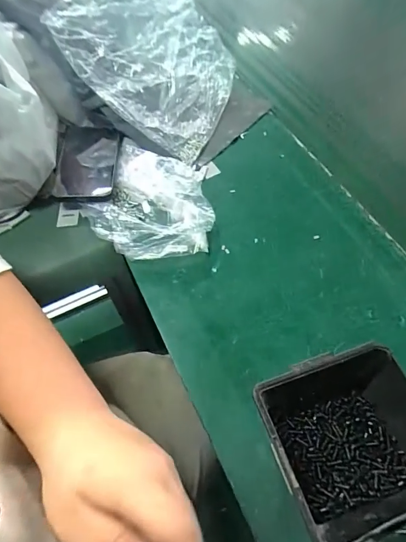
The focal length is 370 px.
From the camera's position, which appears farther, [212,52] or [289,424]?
[212,52]

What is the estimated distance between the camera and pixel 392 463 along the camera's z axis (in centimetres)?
30.8

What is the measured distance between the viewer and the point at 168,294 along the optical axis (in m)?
0.404

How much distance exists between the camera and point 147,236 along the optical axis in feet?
1.350

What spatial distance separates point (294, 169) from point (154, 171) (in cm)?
18.3

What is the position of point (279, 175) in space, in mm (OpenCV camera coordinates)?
(99, -124, 478)

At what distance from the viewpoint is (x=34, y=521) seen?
0.814ft

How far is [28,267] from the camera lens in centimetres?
42.8

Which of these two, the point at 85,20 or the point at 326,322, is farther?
the point at 85,20

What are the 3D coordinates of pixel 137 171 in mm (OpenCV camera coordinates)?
(-83, -126, 462)

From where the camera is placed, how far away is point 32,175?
0.433m

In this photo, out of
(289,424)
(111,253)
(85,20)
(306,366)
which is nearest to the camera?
(306,366)

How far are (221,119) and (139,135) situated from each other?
123 mm

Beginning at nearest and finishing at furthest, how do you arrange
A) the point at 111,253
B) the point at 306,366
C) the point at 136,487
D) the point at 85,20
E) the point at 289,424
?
the point at 136,487 < the point at 306,366 < the point at 289,424 < the point at 111,253 < the point at 85,20

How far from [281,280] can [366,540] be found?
0.774 ft

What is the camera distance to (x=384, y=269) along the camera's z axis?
1.349 ft

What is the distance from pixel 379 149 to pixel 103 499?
5.303ft

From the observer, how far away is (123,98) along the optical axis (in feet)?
1.674

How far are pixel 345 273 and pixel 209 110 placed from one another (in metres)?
0.312

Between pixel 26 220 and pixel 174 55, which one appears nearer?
pixel 26 220

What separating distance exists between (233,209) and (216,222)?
28 mm

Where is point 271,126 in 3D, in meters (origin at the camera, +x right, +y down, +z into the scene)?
(0.098, -0.208, 0.532)

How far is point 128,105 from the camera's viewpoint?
0.510 metres
